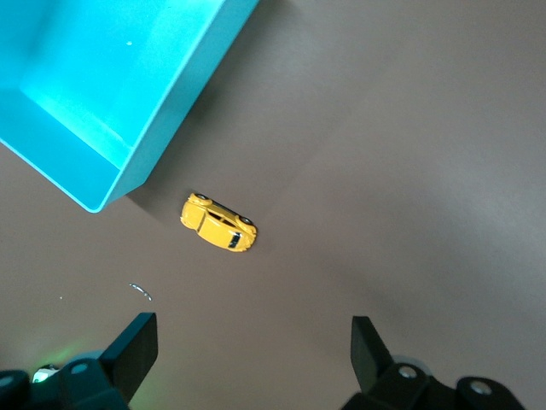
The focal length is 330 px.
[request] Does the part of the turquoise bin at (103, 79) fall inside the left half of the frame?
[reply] yes
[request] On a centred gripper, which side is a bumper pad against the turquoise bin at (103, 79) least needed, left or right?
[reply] right
